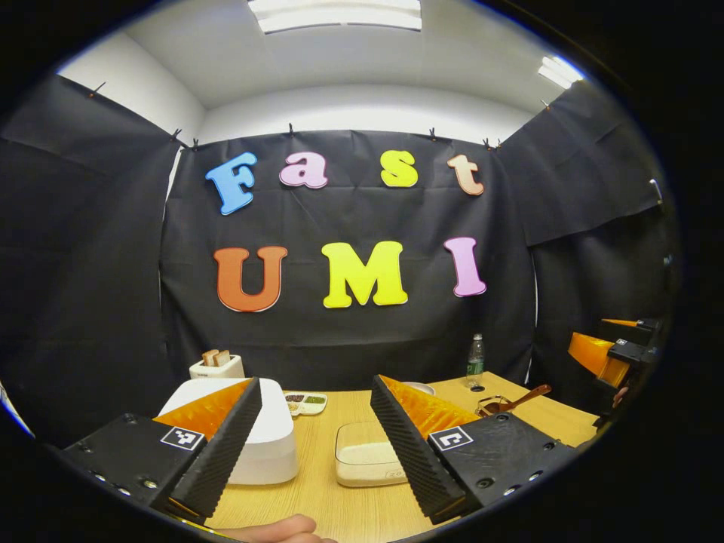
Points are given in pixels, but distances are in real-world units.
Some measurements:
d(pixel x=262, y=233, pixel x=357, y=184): 49 cm
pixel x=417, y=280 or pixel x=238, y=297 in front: pixel x=238, y=297
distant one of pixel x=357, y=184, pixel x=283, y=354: pixel x=357, y=184
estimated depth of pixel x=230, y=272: 87 cm
